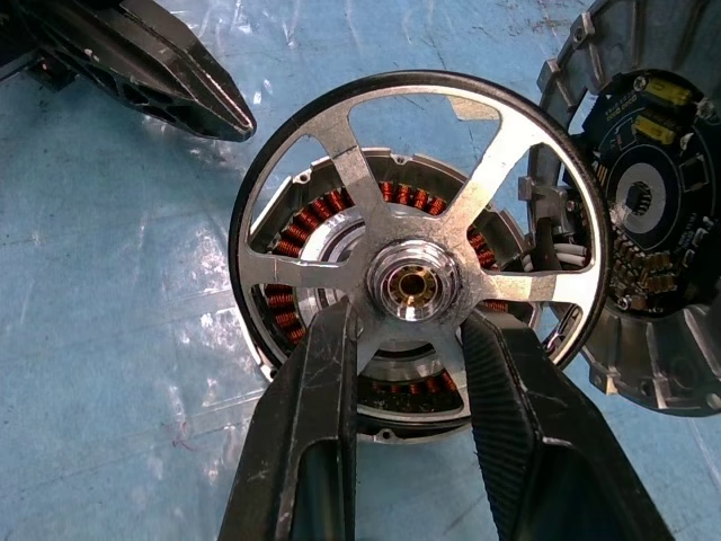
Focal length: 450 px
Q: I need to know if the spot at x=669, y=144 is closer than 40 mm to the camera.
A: no
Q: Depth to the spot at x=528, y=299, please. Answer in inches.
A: 3.9 in
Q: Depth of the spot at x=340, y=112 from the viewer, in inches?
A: 3.6 in
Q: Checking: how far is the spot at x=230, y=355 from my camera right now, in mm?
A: 152 mm
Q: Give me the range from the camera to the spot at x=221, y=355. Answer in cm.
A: 15.1 cm
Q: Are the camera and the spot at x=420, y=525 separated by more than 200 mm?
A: no
